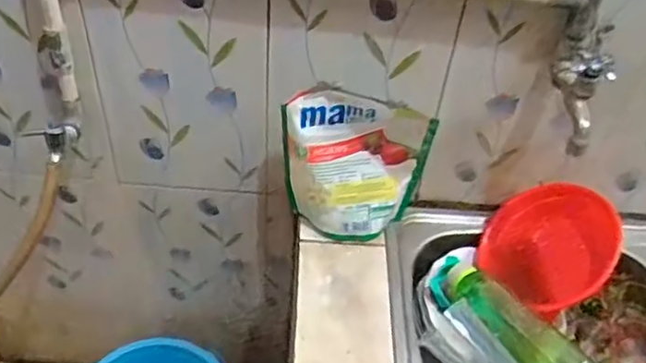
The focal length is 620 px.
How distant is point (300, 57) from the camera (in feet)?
2.750

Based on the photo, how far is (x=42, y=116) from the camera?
2.999 ft

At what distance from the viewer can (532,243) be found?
0.967m

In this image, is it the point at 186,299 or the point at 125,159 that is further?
the point at 186,299

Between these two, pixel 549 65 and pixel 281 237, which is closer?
pixel 549 65

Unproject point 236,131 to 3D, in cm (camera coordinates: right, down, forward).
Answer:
(-13.1, -7.5, 93.6)

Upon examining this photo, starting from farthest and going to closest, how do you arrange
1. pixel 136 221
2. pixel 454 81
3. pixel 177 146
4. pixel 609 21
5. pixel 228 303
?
pixel 228 303
pixel 136 221
pixel 177 146
pixel 454 81
pixel 609 21

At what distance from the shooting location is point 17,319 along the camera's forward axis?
1.315 m

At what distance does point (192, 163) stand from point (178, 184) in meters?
0.054

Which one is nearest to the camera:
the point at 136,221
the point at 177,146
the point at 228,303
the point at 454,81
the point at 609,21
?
the point at 609,21

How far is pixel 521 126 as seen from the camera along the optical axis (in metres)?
0.907

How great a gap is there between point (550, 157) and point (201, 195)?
1.786ft

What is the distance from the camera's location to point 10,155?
993mm

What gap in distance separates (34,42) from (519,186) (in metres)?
0.738

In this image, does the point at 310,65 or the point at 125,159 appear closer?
the point at 310,65

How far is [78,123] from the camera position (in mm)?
896

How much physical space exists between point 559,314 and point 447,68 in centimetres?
41.0

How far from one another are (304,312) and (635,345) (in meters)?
0.474

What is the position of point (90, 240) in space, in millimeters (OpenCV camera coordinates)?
(-422, 107, 1111)

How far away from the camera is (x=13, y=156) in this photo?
993 mm

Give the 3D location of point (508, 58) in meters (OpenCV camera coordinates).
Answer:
(0.240, -0.160, 0.822)

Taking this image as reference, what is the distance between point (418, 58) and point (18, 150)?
0.644 metres

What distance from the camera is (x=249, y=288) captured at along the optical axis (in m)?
1.215
